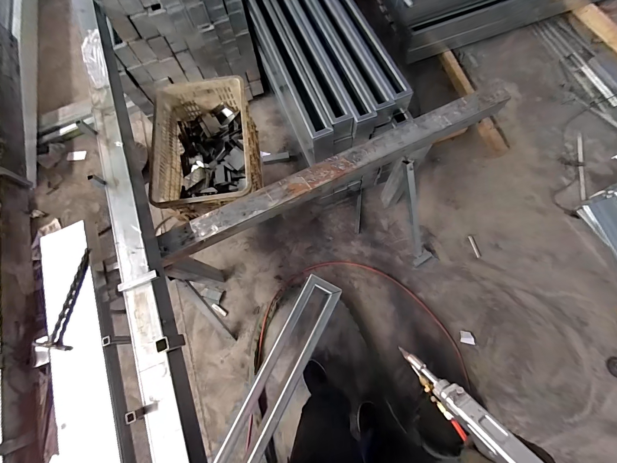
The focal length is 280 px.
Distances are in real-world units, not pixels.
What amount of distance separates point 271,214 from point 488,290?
1176mm

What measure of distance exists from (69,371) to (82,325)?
115 millimetres

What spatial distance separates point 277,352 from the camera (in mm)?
575

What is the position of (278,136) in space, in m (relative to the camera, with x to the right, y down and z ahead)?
(-0.187, -0.585, 1.701)

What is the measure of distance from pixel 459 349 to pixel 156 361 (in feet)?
4.189

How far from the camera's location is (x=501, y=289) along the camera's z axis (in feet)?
4.547

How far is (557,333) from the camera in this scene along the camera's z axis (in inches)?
50.92

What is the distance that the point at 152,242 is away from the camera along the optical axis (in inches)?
32.64

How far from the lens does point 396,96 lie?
97.8 cm

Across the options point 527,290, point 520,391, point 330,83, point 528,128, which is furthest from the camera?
point 528,128

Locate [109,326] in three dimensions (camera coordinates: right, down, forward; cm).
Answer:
(-57.2, 27.2, 79.1)

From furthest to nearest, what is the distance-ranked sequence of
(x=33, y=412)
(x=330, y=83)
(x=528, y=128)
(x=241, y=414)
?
(x=528, y=128), (x=330, y=83), (x=33, y=412), (x=241, y=414)

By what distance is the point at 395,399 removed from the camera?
4.249ft

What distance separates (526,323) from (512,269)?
0.257 m

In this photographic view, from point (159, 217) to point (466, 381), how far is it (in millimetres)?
1763

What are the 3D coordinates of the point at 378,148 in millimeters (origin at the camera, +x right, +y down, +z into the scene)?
(235, -279, 928)

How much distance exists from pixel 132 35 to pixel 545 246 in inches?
87.74

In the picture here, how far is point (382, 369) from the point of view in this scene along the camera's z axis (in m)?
1.337

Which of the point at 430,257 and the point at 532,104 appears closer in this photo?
the point at 430,257

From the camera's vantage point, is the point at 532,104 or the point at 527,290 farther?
the point at 532,104

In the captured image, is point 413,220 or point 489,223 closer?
point 413,220

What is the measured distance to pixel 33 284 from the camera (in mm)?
856

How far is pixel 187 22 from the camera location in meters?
1.235
